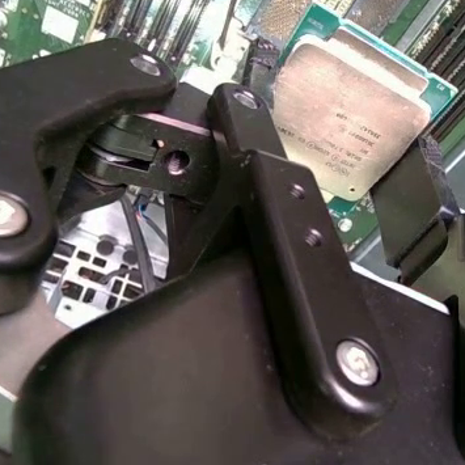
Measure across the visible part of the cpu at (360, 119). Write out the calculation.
True span ≈ 4.4 cm
Opposite edges: (279, 67), (407, 150)
Span in pixels = √((407 − 279)² + (150 − 67)²) = 153 px
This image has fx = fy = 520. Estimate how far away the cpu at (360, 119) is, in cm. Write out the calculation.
Distance from the camera = focal length × true span ÷ span in pixels = 520 × 4.4 ÷ 153 = 15.0 cm
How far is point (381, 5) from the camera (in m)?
0.209
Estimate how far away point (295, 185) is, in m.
0.092
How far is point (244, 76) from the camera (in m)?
0.141
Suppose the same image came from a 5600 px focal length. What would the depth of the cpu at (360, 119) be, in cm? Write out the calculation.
Distance from the camera = focal length × true span ÷ span in pixels = 5600 × 4.4 ÷ 153 = 161.0 cm
